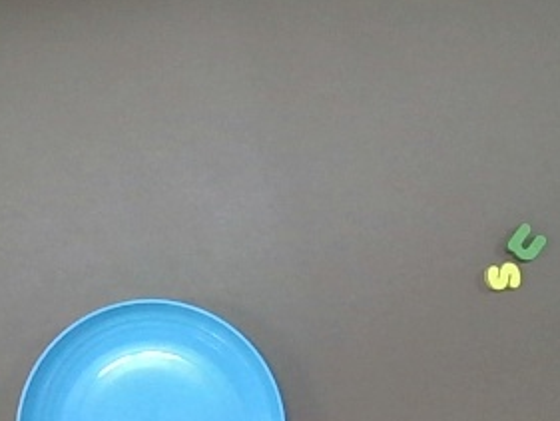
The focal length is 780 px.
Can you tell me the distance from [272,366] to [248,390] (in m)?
0.028

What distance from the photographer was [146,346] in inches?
22.31

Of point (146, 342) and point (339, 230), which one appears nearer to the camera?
point (146, 342)

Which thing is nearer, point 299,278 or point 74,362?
point 74,362

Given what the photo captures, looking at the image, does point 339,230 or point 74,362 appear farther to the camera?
point 339,230

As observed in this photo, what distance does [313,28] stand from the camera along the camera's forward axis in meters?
0.631

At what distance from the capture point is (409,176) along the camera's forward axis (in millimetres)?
619

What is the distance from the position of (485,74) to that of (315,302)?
22.1 cm

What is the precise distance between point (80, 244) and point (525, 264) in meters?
0.341

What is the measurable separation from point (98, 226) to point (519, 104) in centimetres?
33.9

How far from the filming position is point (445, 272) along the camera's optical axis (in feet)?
1.999

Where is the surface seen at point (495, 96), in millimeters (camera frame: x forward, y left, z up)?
(637, -164, 85)

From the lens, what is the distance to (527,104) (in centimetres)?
63.9

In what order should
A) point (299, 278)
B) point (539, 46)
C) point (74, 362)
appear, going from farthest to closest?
1. point (539, 46)
2. point (299, 278)
3. point (74, 362)

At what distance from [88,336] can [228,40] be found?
25.2cm

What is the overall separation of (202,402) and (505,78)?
1.124ft

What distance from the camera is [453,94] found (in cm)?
63.4

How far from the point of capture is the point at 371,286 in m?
0.601

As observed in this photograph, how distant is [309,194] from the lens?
1.995ft

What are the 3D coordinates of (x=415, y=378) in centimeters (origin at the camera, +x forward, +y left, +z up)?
(59.3, -10.3, -12.8)

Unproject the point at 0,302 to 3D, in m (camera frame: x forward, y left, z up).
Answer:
(0.567, 0.213, -0.069)

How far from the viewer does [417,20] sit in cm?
64.1

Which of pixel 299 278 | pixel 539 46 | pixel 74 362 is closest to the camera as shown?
pixel 74 362
